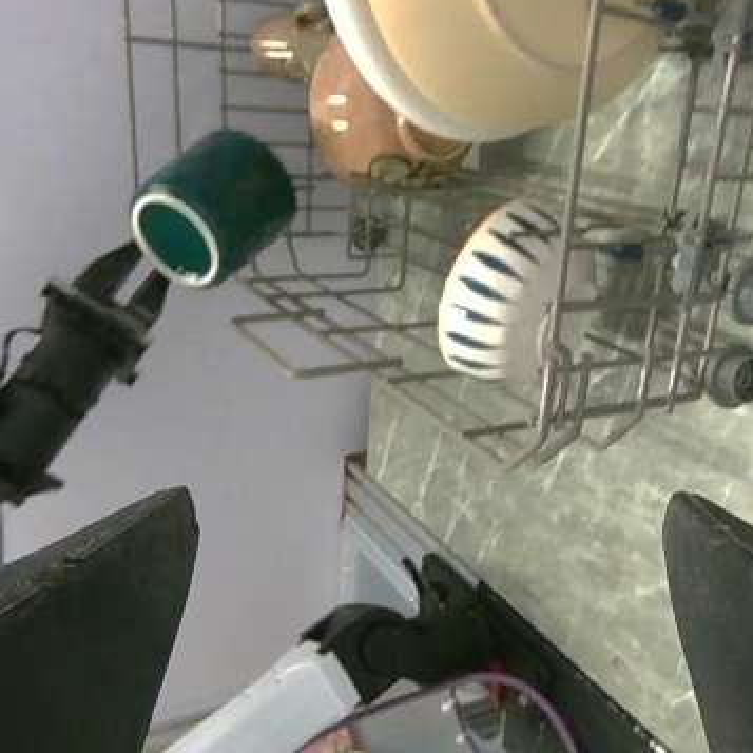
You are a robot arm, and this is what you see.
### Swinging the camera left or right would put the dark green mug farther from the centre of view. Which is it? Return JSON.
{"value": "right"}

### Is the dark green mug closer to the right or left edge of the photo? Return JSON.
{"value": "left"}

